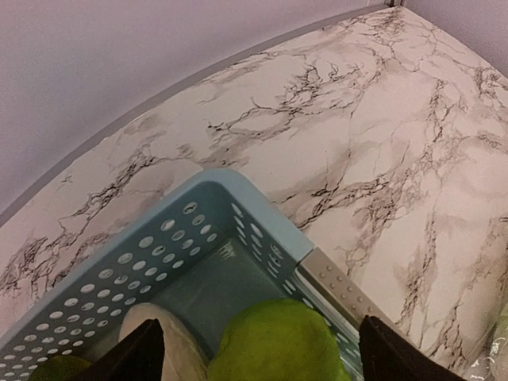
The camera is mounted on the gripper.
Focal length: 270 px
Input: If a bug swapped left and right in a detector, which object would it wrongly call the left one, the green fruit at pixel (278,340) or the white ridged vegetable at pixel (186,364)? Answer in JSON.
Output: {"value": "the green fruit"}
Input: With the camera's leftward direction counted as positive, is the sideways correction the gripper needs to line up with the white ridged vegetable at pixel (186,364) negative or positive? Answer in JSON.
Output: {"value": "positive"}
